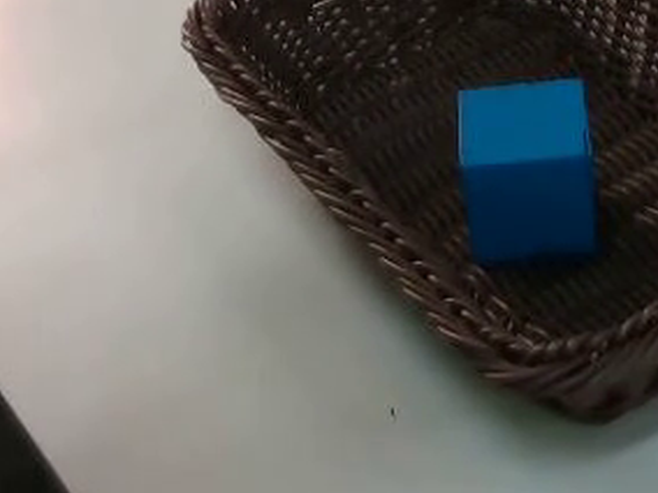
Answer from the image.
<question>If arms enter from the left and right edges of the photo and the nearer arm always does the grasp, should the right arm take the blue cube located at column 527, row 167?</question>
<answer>yes</answer>
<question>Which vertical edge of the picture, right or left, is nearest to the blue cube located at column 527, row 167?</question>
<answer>right</answer>
